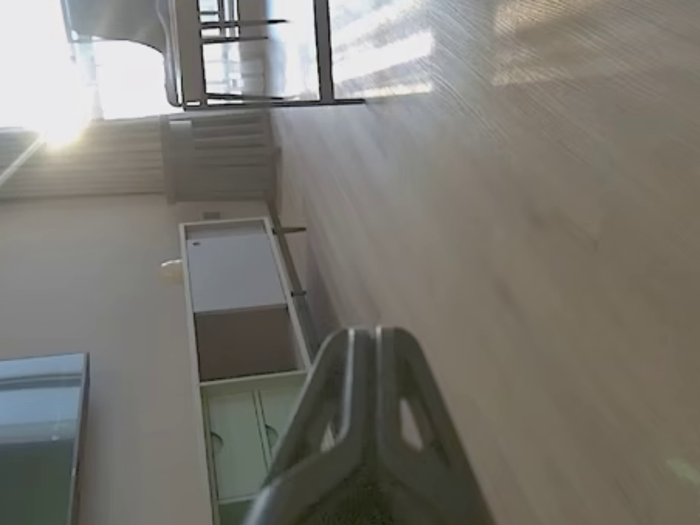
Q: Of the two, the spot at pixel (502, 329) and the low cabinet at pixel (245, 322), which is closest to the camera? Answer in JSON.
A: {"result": "spot at pixel (502, 329)"}
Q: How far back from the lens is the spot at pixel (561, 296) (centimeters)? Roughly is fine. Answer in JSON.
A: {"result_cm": 101}
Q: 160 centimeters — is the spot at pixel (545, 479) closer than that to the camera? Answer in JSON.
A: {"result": true}
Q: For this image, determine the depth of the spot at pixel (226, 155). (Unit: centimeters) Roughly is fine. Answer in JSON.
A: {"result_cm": 370}
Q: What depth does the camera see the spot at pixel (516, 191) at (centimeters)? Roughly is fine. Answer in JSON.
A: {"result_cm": 111}
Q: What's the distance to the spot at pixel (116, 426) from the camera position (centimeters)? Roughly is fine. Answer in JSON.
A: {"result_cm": 284}
